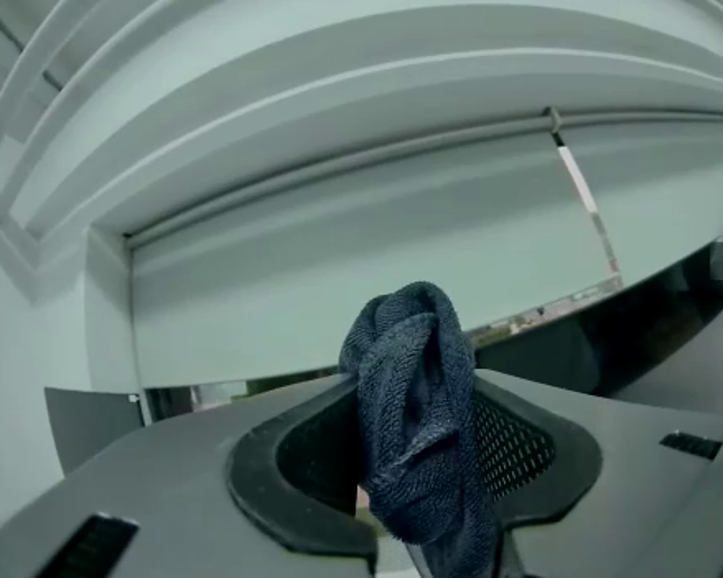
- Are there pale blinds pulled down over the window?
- Yes, they are.
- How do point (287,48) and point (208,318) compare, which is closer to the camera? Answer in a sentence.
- Point (287,48) is closest.
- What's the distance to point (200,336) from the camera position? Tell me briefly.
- Approximately 0.806 m.
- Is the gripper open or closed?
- It looks partly closed, gripping the cloth between its jaws.
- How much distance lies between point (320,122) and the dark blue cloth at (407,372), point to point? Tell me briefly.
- roughly 0.706 m
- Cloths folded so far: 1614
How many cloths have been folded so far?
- 1614 cloths
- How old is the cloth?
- Can't tell from the photo.
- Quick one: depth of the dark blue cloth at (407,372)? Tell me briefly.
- Looks like 0.095 m.
